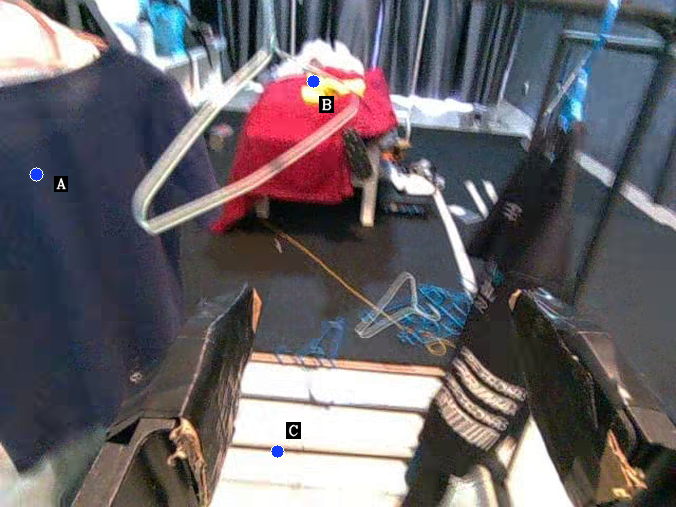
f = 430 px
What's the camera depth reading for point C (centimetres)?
around 91.0 cm
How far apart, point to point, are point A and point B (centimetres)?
around 129.0 cm
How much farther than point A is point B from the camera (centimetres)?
around 114.6 cm
